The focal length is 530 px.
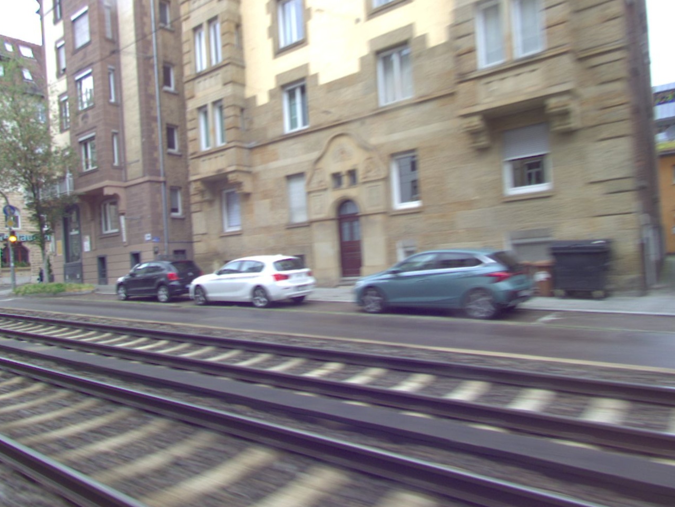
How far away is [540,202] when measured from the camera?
14940 mm

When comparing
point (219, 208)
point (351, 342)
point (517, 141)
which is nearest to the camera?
point (351, 342)

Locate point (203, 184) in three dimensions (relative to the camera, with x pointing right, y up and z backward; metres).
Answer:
(-5.62, 2.79, -21.45)

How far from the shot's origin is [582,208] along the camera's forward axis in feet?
47.4

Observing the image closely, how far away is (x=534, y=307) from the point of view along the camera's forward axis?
11.6 m

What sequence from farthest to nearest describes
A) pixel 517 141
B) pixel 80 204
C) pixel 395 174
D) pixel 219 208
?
pixel 80 204 > pixel 219 208 > pixel 395 174 > pixel 517 141

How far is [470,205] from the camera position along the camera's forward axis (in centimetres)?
1607

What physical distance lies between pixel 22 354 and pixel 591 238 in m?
13.7

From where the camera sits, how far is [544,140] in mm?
15090

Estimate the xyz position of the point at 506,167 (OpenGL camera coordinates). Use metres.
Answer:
(4.75, 2.37, -15.68)

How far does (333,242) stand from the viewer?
1877 centimetres

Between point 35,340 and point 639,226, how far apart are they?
15.4 meters

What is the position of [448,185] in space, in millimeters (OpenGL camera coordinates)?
(3296, 1979, -16403)

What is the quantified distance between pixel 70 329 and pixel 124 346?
142 inches

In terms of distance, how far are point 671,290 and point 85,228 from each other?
26.9m

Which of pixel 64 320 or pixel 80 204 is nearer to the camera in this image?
pixel 64 320

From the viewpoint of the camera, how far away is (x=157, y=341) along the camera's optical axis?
35.6ft

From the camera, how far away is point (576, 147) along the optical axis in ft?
47.5

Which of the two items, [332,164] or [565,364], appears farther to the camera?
[332,164]

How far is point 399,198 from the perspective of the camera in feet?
58.5

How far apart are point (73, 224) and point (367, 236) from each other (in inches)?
842

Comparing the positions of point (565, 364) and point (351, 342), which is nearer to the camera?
point (565, 364)

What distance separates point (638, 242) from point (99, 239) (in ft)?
81.3
